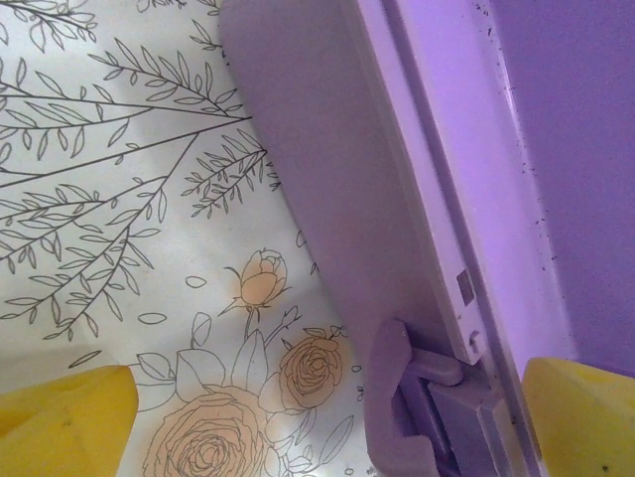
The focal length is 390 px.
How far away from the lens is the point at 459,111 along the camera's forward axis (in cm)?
17.3

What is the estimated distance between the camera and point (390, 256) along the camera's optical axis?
0.090 meters

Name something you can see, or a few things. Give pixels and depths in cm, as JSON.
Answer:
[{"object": "latch", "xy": [412, 383], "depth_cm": 9.2}, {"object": "purple box", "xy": [516, 149], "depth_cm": 19.9}]

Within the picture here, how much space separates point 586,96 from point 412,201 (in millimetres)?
160

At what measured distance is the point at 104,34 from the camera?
0.102 metres

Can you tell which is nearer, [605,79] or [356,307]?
[356,307]

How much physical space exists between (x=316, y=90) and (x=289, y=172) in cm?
3.7

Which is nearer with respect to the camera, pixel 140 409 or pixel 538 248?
pixel 140 409

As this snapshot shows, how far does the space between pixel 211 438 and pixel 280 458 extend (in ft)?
0.090

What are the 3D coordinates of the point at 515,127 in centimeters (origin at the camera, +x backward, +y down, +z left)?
(-19.8, -5.7, -10.0)

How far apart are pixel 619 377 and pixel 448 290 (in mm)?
42

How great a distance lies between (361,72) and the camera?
0.066 m

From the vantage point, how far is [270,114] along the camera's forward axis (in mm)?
106

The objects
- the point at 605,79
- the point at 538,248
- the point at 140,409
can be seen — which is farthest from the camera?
the point at 538,248

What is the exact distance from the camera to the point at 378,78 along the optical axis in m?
0.062

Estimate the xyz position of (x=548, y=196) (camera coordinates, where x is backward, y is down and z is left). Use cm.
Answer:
(-20.7, -2.3, -12.3)

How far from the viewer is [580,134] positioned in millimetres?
183

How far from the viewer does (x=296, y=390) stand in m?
0.136
